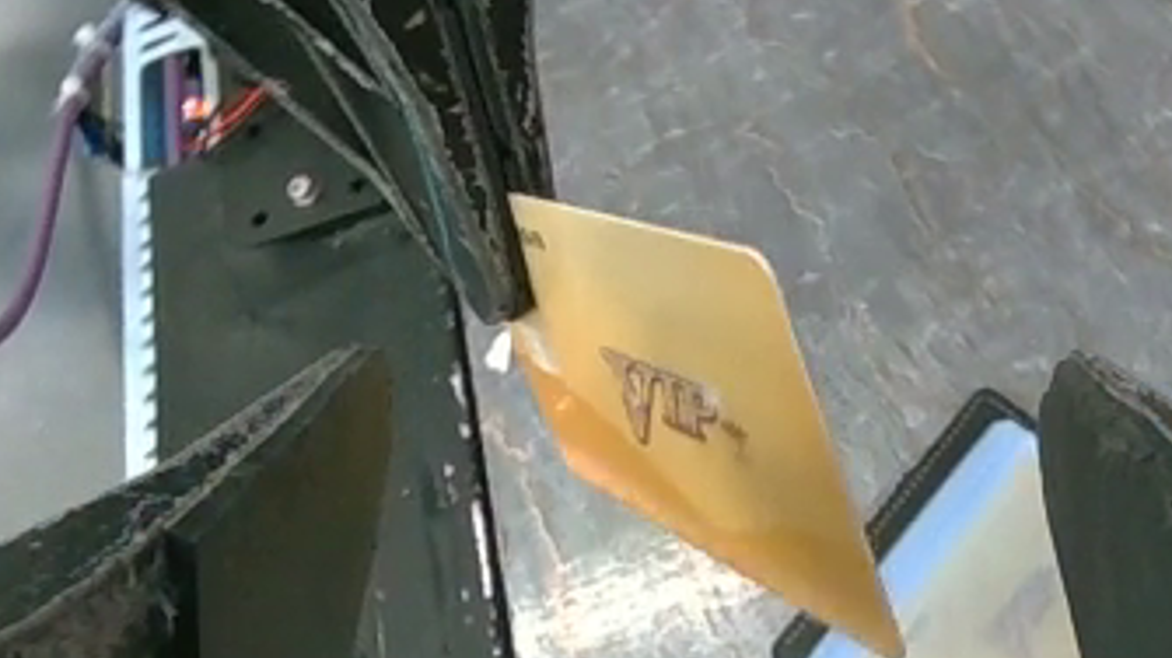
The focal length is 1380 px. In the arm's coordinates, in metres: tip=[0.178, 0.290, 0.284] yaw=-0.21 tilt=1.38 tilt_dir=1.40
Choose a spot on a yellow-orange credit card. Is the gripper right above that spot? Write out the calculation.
Yellow-orange credit card: at (652, 344)
Where the gripper would land: (727, 410)
Error right in the picture ≈ -0.012 m
Error up in the picture ≈ 0.012 m
Picture right, in the arm's axes = (cos(yaw), sin(yaw)) = (cos(-0.21), sin(-0.21)) = (0.978, -0.208)
Picture up, in the arm's axes = (-sin(yaw), cos(yaw)) = (0.208, 0.978)
Move = error right · picture right + error up · picture up = -0.012 · (0.978, -0.208) + 0.012 · (0.208, 0.978) = (-0.009, 0.014) m
Target = tip + move = (0.178, 0.290) + (-0.009, 0.014) = (0.169, 0.304) m
Distance to move = √((-0.009)² + 0.014²) = 0.017 m
Lined up (within 0.02 m)? 0.017 < 0.02, so yes
